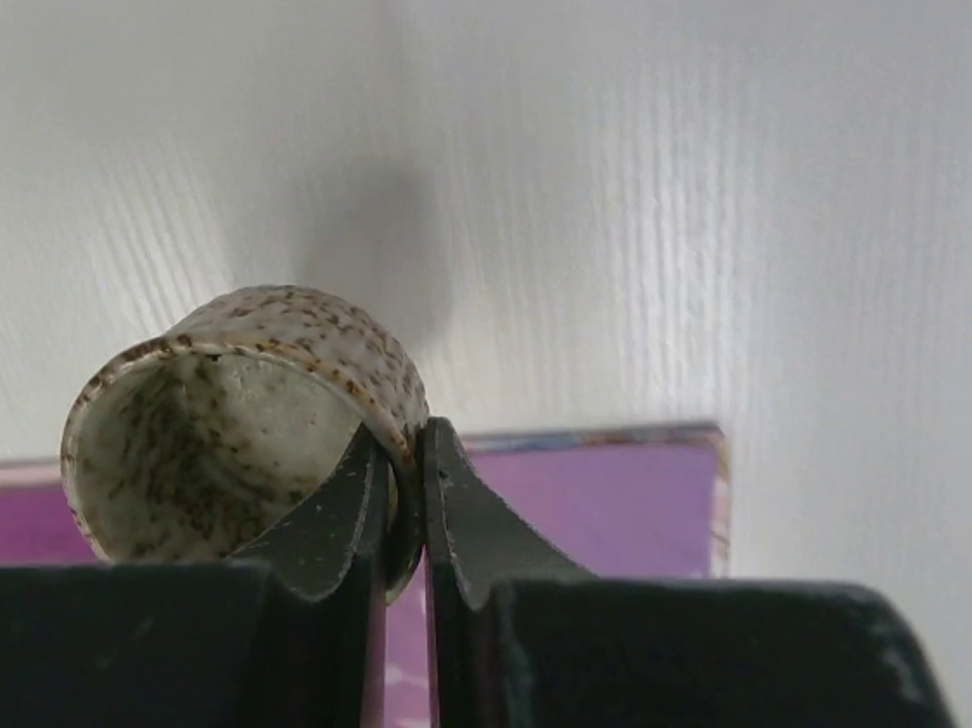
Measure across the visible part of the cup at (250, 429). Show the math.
Physical span ≈ 6.3 cm
Endpoints: (73, 404), (414, 453)
Apparent span = √((414 − 73)² + (453 − 404)²) = 345 px
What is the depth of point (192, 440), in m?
0.160
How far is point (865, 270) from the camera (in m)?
0.179
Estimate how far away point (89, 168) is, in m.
0.186
